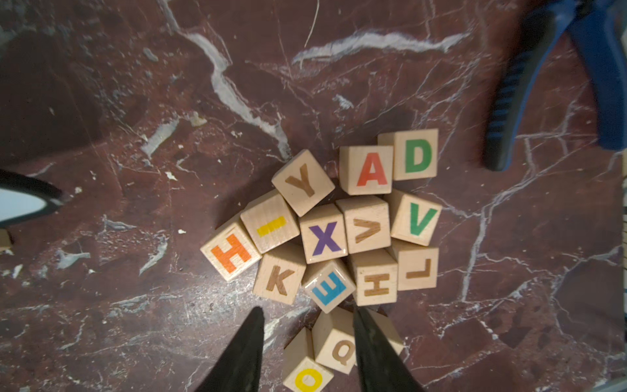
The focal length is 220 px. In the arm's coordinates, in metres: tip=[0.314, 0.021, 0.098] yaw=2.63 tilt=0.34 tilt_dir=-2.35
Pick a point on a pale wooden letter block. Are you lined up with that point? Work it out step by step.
Pale wooden letter block: at (281, 266)
Going straight down, the gripper lands at: (301, 257)
Error right in the picture: about -0.014 m
Error up in the picture: about -0.003 m
Picture right, in the arm's axes = (cos(yaw), sin(yaw)) = (cos(2.63), sin(2.63)) = (-0.872, 0.490)
Picture up, in the arm's axes = (-sin(yaw), cos(yaw)) = (-0.490, -0.872)
Move = error right * picture right + error up * picture up = -0.014 * (-0.872, 0.490) + (-0.003) * (-0.490, -0.872) = (0.014, -0.004) m
New position = tip + move = (0.314, 0.021) + (0.014, -0.004) = (0.328, 0.017) m
Length of the move = sqrt(0.014^2 + (-0.004)^2) = 0.015 m
Lined up (within 0.02 m)? 0.015 < 0.02, so yes
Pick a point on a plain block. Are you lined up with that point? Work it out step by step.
Plain block: at (303, 183)
Going straight down, the gripper lands at: (301, 257)
Error right in the picture: about 0.001 m
Error up in the picture: about 0.050 m
Picture right, in the arm's axes = (cos(yaw), sin(yaw)) = (cos(2.63), sin(2.63)) = (-0.872, 0.490)
Picture up, in the arm's axes = (-sin(yaw), cos(yaw)) = (-0.490, -0.872)
Move = error right * picture right + error up * picture up = 0.001 * (-0.872, 0.490) + 0.050 * (-0.490, -0.872) = (-0.025, -0.043) m
New position = tip + move = (0.314, 0.021) + (-0.025, -0.043) = (0.289, -0.022) m
Length of the move = sqrt((-0.025)^2 + (-0.043)^2) = 0.050 m
Lined up (within 0.02 m)? 0.050 >= 0.02, so no
